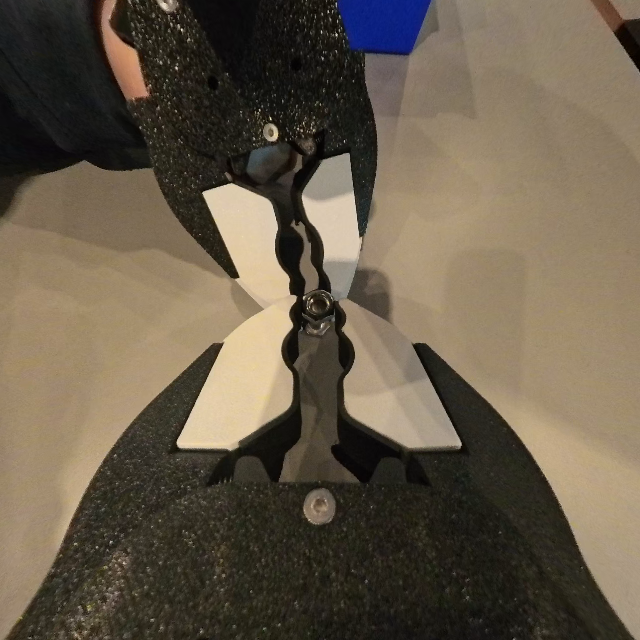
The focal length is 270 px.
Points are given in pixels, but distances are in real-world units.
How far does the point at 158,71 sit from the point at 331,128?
0.205 feet

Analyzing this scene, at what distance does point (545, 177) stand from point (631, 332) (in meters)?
0.13

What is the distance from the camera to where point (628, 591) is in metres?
0.14

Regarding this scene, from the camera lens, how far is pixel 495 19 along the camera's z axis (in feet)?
0.90

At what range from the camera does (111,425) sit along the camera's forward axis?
0.515 feet

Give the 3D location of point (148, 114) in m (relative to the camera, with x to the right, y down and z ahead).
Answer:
(-0.059, -0.071, 0.094)

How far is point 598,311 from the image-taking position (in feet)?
0.62

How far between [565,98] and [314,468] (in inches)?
14.92

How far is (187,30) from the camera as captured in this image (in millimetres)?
85

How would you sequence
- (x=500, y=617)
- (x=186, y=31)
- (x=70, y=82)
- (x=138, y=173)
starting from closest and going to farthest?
1. (x=500, y=617)
2. (x=186, y=31)
3. (x=70, y=82)
4. (x=138, y=173)

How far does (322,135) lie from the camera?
0.12m

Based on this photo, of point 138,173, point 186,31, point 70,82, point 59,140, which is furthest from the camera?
point 138,173

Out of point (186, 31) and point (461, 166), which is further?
point (461, 166)

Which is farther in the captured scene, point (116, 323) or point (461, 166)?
point (461, 166)

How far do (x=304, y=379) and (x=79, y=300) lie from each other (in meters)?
0.16

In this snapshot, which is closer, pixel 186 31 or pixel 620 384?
pixel 186 31

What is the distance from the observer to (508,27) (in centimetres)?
27.1

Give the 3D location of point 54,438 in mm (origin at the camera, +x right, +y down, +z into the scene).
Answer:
(-151, 68, 154)

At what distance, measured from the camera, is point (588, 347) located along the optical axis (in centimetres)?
18.2

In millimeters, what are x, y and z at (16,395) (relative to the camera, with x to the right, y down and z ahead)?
(-179, 45, 159)

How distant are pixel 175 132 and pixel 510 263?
0.717 feet

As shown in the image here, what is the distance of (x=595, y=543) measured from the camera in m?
0.15

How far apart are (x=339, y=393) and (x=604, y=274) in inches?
9.61
